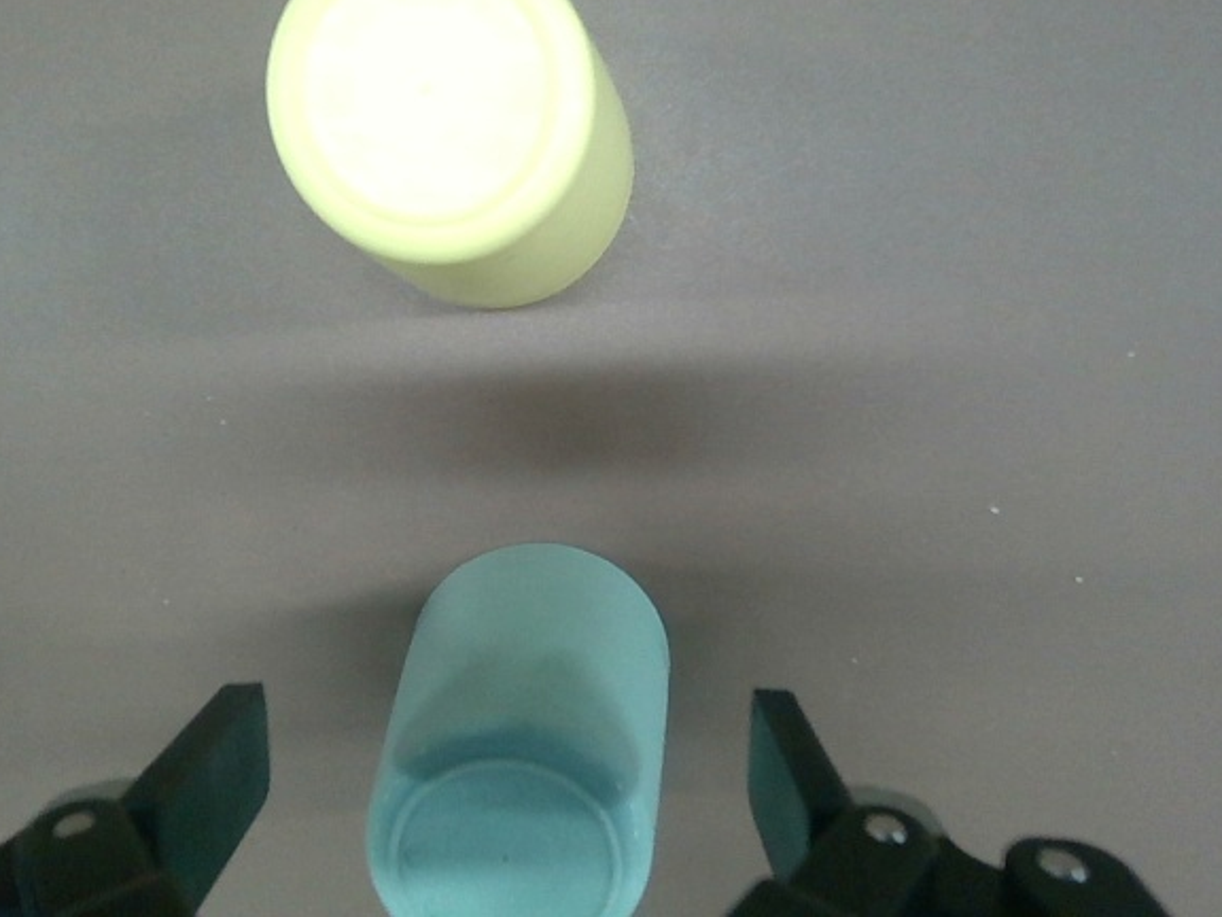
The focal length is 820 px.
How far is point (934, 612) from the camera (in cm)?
23.1
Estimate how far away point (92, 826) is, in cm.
10.5
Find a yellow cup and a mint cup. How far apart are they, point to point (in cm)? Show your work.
Yellow cup: pixel (450, 122), depth ≈ 13.8 cm
Mint cup: pixel (516, 794), depth ≈ 15.0 cm
Offset in the image plane ≈ 12.0 cm
Depth offset = 15.0 - 13.8 = 1.2 cm
Straight-line distance = √(offset in the image plane² + depth offset²) = √(12.0² + 1.2²) = 12.1 cm
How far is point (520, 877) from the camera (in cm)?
15.1
